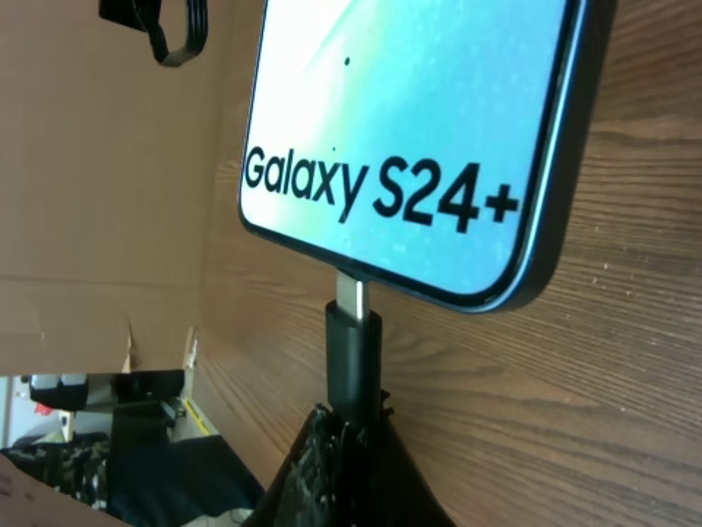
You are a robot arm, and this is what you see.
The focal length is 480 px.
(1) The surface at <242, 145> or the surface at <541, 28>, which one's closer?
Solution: the surface at <541, 28>
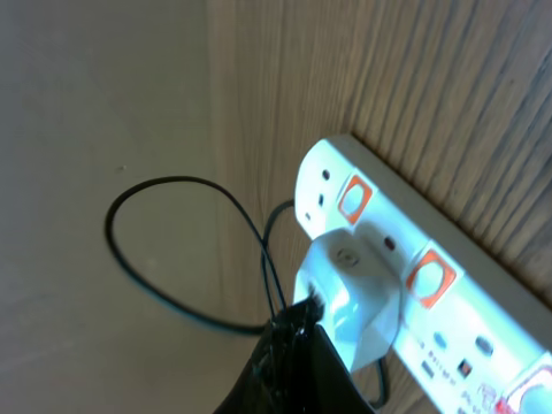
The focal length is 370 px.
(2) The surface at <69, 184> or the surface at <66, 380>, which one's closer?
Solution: the surface at <69, 184>
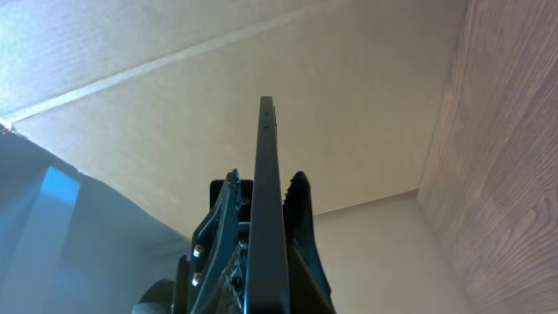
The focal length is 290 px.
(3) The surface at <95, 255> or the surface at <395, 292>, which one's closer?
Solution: the surface at <395, 292>
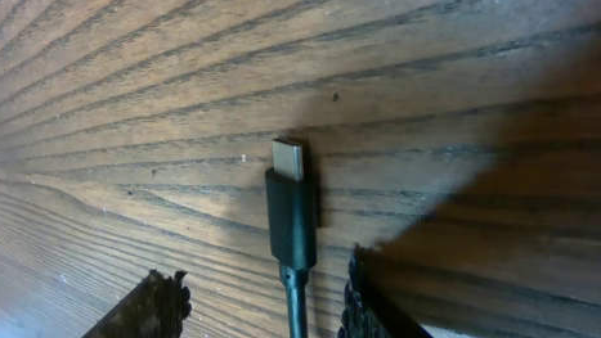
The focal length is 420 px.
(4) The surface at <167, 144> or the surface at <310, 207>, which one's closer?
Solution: the surface at <310, 207>
